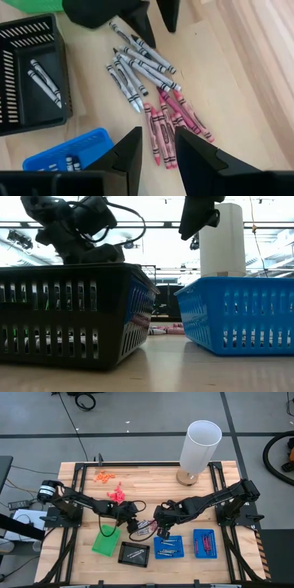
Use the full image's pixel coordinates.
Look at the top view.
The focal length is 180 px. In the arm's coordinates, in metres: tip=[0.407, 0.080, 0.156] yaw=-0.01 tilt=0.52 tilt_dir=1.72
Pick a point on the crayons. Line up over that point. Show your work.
Crayons: pixel (137, 81)
Going straight down, the gripper lands at: (160, 131)
Offset right in the picture ≈ -0.034 m
Offset up in the picture ≈ 0.075 m
Picture right, in the arm's axes = (cos(yaw), sin(yaw)) = (cos(-0.01), sin(-0.01)) = (1.000, -0.010)
Picture up, in the arm's axes = (-sin(yaw), cos(yaw)) = (0.010, 1.000)
Move = offset right × picture right + offset up × picture up = -0.034 × (1.000, -0.010) + 0.075 × (0.010, 1.000) = (-0.033, 0.075) m
New position = tip + move = (0.407, 0.080) + (-0.033, 0.075) = (0.374, 0.155) m
Distance to move = √((-0.033)² + 0.075²) = 0.082 m
Lined up to begin with (within 0.02 m)? 0.082 ≥ 0.02, so no
